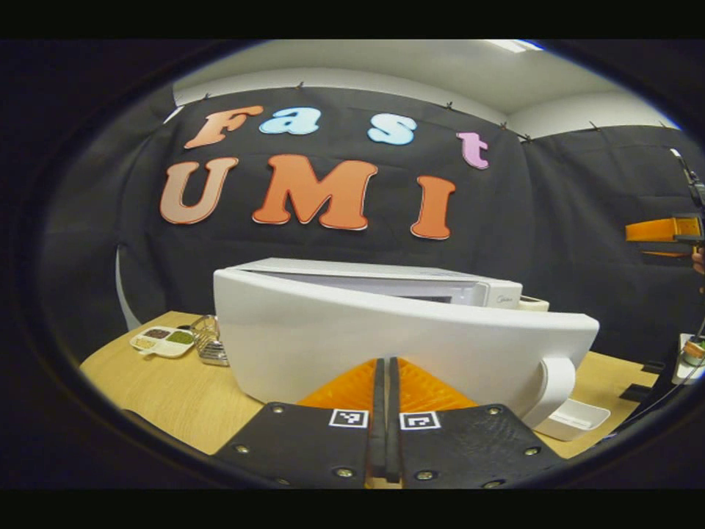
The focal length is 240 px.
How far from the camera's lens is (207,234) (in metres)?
0.69

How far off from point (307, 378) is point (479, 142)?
3.908ft

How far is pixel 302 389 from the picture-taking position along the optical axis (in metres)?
0.20

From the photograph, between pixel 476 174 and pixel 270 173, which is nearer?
pixel 270 173

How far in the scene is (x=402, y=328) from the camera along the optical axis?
0.15 metres

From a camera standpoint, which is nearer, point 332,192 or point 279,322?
point 279,322

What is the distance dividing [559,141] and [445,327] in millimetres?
1388

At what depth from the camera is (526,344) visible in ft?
0.39

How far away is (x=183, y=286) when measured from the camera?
27.39 inches

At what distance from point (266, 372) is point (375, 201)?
2.258 feet

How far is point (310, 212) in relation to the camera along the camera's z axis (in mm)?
741

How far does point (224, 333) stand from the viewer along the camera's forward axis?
8.98 inches

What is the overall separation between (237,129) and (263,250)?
0.55 meters

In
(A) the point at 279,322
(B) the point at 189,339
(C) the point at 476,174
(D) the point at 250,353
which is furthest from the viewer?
(C) the point at 476,174

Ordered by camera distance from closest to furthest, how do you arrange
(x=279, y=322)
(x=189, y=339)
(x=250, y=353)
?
(x=279, y=322)
(x=250, y=353)
(x=189, y=339)

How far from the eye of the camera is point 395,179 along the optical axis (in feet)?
2.56

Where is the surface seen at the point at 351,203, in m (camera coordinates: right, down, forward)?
(-0.007, -0.231, 0.759)

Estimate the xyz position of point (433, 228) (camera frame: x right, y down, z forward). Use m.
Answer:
(0.291, -0.152, 0.804)

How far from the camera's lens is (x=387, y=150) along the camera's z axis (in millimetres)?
772

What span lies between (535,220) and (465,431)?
1.21m

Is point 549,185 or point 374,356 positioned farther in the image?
point 549,185

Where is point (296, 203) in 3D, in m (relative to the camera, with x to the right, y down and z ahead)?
(-0.187, -0.225, 0.730)

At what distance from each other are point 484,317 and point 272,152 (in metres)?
0.84
